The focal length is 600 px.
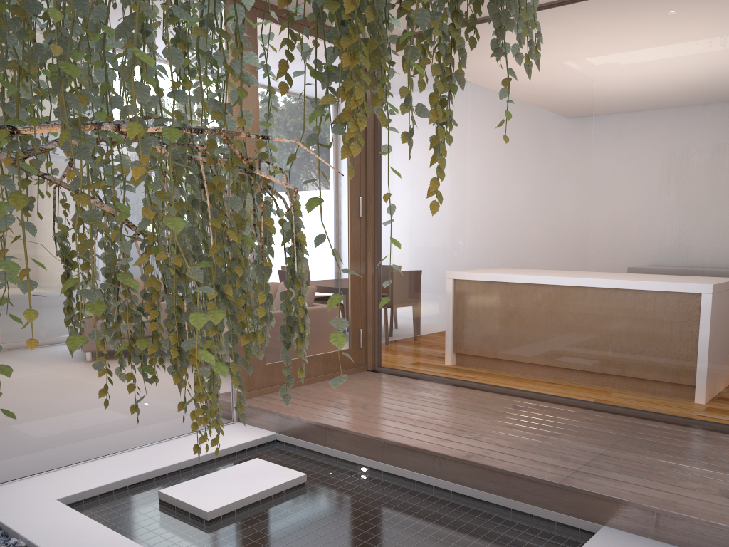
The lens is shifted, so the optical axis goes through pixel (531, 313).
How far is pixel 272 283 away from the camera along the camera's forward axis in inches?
154

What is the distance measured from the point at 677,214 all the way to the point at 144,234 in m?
2.64

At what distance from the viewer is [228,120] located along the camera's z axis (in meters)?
1.03

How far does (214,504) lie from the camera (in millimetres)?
2626

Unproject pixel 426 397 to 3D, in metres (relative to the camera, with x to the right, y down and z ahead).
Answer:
(-0.68, 0.55, 3.90)

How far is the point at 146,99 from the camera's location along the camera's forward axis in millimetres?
459

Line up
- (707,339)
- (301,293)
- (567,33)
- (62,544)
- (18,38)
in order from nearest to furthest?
1. (18,38)
2. (301,293)
3. (62,544)
4. (707,339)
5. (567,33)

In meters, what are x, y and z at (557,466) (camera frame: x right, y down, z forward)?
(0.12, 0.70, 2.75)

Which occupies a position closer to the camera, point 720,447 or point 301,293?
point 301,293

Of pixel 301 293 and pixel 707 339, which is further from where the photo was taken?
pixel 707 339

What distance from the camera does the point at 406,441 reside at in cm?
306

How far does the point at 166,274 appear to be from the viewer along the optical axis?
143 cm

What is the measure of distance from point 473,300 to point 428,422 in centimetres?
105

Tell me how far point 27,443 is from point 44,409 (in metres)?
0.17

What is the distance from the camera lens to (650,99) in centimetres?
337

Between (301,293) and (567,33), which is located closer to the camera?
(301,293)

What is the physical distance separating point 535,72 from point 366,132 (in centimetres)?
145

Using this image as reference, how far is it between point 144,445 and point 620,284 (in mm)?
2823

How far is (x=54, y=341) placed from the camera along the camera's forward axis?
9.60 ft

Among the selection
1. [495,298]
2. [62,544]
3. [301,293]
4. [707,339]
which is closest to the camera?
[301,293]

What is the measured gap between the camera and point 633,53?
134 inches

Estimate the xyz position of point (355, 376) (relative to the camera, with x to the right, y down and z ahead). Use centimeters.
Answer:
(-132, 47, 448)

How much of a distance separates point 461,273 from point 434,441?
1464 mm
